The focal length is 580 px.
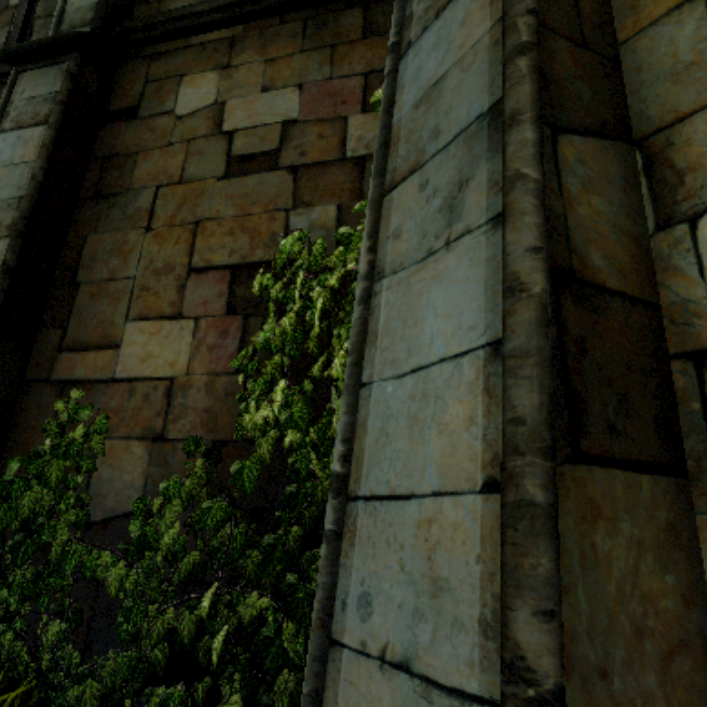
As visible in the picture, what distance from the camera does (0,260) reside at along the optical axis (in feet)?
13.7

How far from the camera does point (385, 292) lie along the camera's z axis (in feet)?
7.12

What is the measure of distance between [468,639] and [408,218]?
1357 millimetres

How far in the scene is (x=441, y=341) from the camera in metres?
1.78

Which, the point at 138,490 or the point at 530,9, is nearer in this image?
the point at 530,9

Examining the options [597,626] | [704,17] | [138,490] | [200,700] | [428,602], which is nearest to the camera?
[597,626]

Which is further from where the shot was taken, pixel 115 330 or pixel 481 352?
pixel 115 330

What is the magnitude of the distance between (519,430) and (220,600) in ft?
7.58

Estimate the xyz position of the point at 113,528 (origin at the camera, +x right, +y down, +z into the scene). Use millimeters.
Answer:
(-1540, 1084, 3787)

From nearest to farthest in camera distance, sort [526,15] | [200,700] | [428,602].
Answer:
[428,602], [526,15], [200,700]

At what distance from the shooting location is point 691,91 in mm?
2012

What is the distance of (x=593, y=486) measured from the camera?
1.57 meters

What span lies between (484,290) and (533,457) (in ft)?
1.66

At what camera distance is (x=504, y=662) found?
128 cm

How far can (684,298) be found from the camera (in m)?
1.91

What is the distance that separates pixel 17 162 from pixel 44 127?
0.38 m

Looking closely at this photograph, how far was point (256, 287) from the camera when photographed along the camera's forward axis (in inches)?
162

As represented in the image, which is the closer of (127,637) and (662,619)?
(662,619)

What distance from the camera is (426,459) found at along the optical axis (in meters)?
1.71

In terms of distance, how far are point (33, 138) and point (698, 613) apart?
208 inches

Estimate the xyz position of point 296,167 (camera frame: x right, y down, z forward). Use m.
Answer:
(-0.46, -1.51, 4.47)

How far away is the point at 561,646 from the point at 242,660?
223cm

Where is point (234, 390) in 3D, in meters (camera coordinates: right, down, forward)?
(-0.81, 0.22, 3.92)
